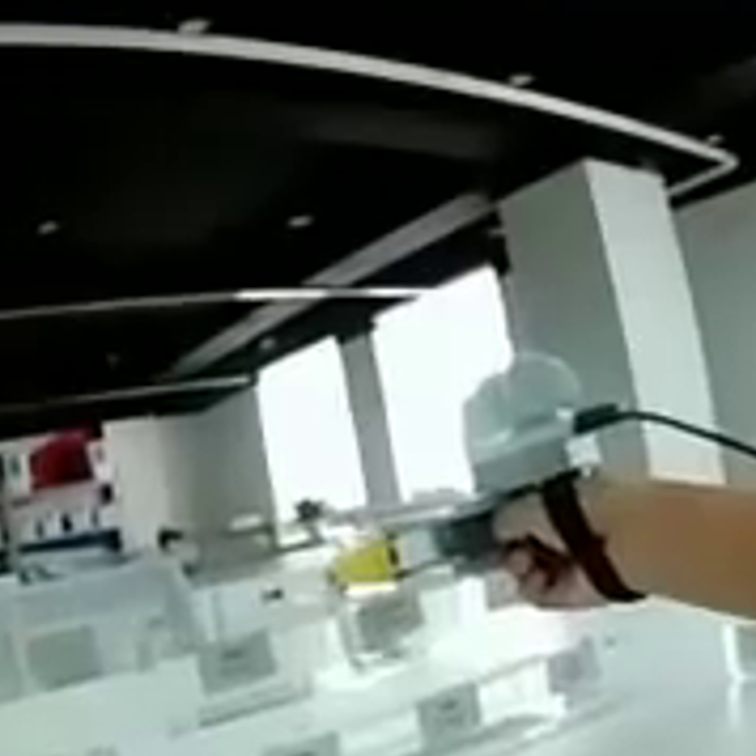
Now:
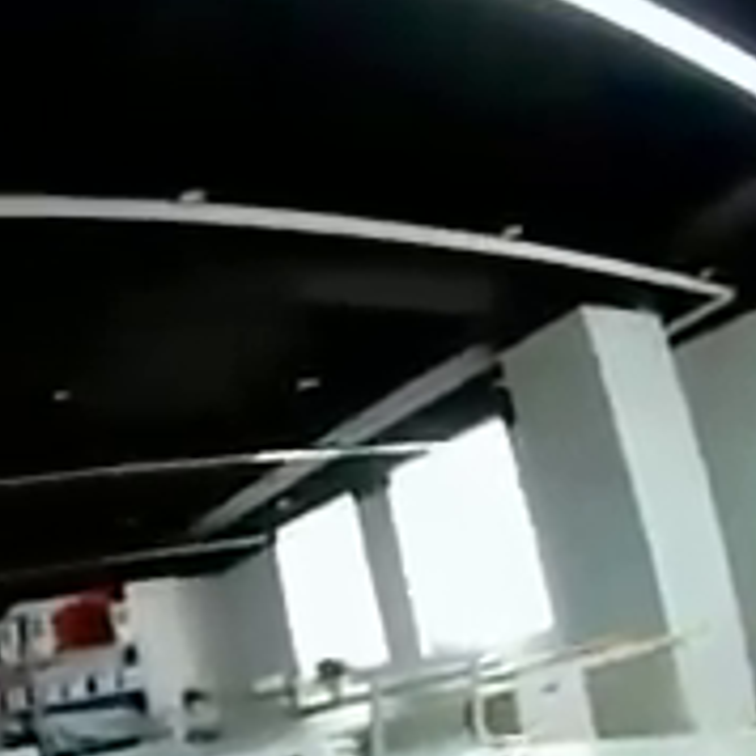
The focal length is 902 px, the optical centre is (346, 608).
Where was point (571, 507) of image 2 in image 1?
[560, 360]
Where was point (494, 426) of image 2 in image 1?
[486, 275]
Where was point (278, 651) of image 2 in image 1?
[256, 492]
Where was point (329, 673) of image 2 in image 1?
[307, 514]
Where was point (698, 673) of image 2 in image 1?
hidden
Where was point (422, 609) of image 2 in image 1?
[401, 457]
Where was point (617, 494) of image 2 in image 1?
[610, 350]
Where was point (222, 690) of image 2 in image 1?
[198, 529]
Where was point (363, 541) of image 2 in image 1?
[345, 384]
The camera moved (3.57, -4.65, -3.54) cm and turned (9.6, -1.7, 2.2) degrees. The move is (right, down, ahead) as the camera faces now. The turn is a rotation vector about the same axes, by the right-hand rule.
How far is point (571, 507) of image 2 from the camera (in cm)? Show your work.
Match in image 1: (560, 360)
Lens distortion: too large to triangulate
Depth ≈ 492.7 cm
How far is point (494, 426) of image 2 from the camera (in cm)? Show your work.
Match in image 1: (486, 275)
Lens distortion: too large to triangulate
Depth ≈ 567.0 cm
